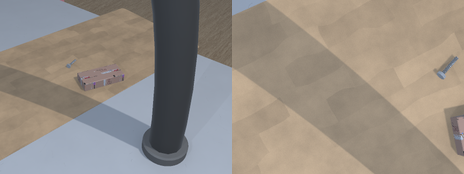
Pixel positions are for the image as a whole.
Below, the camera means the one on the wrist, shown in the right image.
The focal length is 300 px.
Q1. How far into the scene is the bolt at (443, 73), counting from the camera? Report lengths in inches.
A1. ~15.0 in

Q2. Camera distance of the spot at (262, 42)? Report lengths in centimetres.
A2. ~38.0 cm

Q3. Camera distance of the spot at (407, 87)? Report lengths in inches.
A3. ~15.2 in

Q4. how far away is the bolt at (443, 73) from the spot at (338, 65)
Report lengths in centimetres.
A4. ~13.6 cm

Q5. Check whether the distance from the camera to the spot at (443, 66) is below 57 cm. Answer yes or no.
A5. yes

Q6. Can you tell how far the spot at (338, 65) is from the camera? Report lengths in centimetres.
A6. ~38.4 cm

